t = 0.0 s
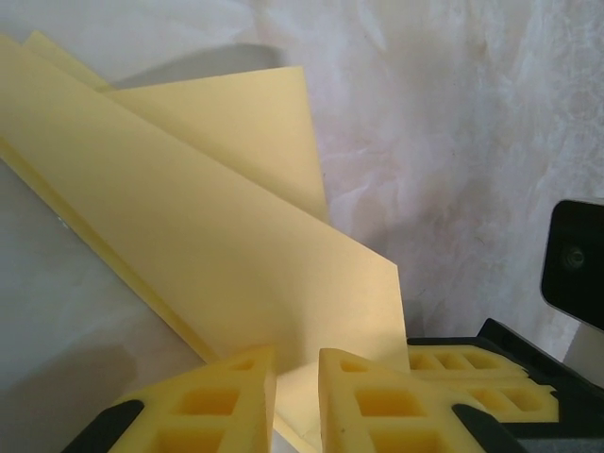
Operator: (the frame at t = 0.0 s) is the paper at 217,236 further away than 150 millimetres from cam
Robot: Nope.
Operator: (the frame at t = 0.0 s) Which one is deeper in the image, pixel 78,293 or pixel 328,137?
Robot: Pixel 328,137, it's more distant.
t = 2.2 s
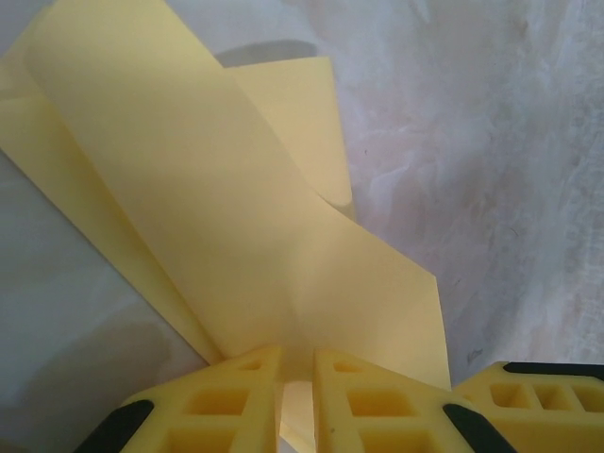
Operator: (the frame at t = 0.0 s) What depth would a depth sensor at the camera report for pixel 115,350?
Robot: I'd say 82 millimetres.
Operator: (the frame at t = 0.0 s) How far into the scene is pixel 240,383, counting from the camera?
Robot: Close to 71 millimetres.
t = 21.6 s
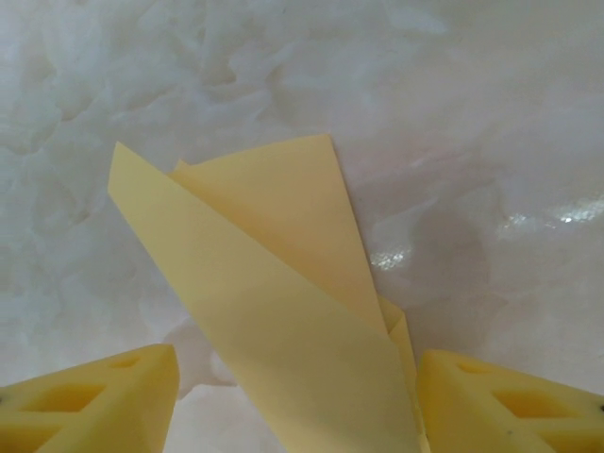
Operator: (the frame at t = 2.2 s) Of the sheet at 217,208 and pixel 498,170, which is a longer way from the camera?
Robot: I'd go with pixel 498,170.
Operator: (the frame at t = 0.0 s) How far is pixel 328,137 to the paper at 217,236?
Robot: Close to 57 millimetres.
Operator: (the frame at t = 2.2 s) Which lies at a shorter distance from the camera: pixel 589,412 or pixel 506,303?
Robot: Pixel 589,412 is the nearer one.
